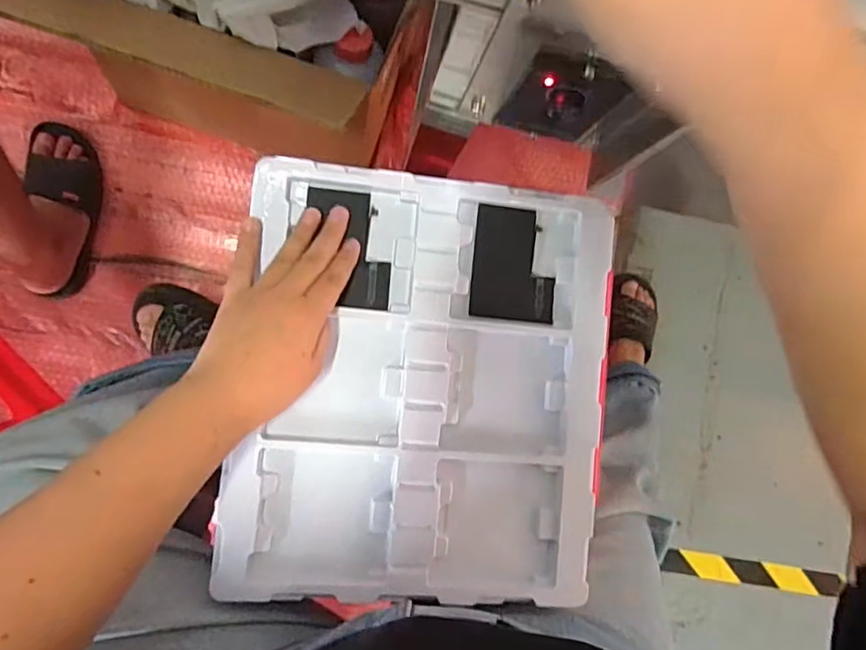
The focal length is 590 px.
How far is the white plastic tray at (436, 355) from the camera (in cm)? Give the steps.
Opposite edges: (410, 173), (410, 598)
True size ≈ 32.2 cm
Apparent size = 598 - 173 = 425 px
Depth = focal length * true size / apparent size = 590 * 32.2 / 425 = 44.7 cm
